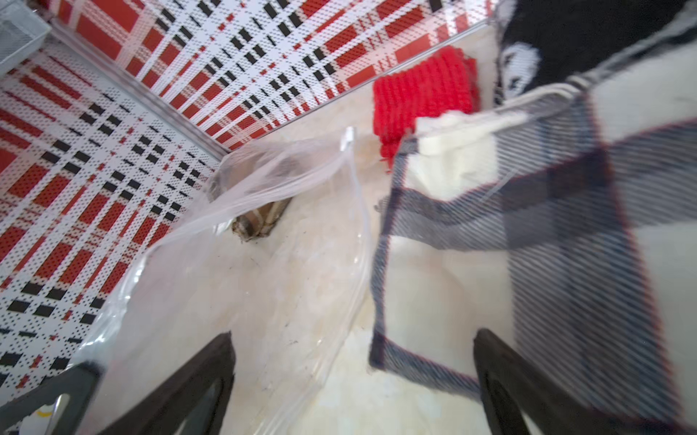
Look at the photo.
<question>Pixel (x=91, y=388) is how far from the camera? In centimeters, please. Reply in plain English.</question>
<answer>From where the picture was taken, pixel (x=91, y=388) is about 17.4 centimeters away.</answer>
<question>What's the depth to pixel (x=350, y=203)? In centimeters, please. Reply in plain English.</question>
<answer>Looking through the camera, pixel (x=350, y=203) is about 33.1 centimeters away.</answer>
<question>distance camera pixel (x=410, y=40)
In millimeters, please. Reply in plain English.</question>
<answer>Looking through the camera, pixel (x=410, y=40) is about 449 millimeters away.</answer>
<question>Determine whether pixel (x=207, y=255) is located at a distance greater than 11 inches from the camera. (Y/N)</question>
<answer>Y</answer>
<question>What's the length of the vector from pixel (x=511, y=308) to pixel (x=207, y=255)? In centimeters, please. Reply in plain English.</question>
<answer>The 3D distance between pixel (x=511, y=308) and pixel (x=207, y=255) comes to 52.9 centimeters.</answer>
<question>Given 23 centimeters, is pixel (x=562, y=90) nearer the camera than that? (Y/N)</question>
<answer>Y</answer>
